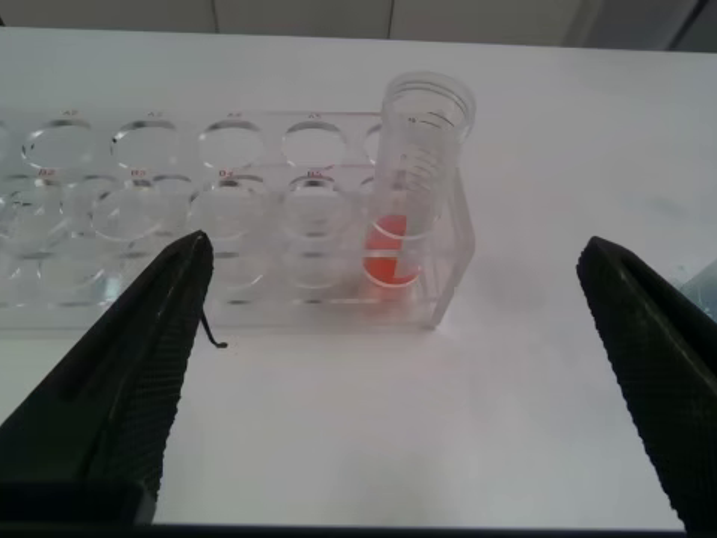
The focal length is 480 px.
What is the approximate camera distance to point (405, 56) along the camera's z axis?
1.189ft

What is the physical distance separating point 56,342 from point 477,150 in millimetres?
264

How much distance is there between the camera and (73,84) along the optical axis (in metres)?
0.321

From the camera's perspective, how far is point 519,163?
314 millimetres

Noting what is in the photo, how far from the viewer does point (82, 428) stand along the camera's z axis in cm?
6.7

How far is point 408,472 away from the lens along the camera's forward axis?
0.208m

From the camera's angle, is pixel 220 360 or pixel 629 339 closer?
pixel 629 339

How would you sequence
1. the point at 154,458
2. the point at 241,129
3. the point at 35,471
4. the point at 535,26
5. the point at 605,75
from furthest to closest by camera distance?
the point at 535,26 > the point at 605,75 > the point at 241,129 > the point at 154,458 > the point at 35,471

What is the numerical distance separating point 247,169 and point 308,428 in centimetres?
11.6

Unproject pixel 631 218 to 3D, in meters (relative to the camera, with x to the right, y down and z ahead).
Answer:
(0.166, -0.031, 0.296)

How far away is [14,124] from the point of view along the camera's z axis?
20.6 centimetres

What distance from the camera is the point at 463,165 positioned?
0.309 m

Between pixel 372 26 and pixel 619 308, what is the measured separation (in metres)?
1.110

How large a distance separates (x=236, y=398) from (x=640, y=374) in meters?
0.170

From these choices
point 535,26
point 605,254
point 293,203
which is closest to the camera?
point 605,254

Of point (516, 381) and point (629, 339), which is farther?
point (516, 381)

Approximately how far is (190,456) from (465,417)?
0.122m

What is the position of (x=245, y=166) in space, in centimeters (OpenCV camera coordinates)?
(-4.8, -4.4, 20.5)

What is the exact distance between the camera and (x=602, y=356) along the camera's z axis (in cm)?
24.5

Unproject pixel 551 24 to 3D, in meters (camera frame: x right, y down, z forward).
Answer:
(0.355, -0.449, 0.886)

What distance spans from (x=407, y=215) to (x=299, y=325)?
82 millimetres

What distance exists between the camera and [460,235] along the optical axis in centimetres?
19.1

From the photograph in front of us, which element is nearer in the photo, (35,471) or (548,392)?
(35,471)
